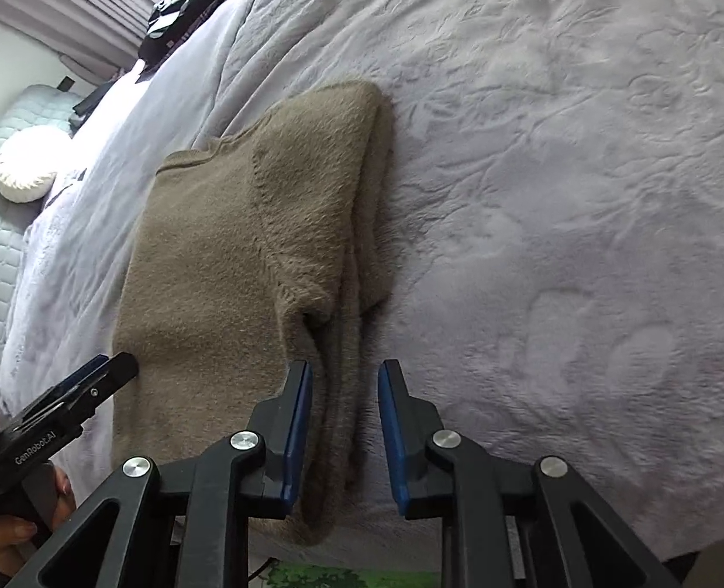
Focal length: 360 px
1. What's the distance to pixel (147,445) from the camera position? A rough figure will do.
approximately 176 mm
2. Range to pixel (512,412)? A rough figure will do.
approximately 105 mm
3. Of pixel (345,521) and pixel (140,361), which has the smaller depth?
pixel (345,521)
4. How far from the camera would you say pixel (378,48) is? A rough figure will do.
approximately 260 mm
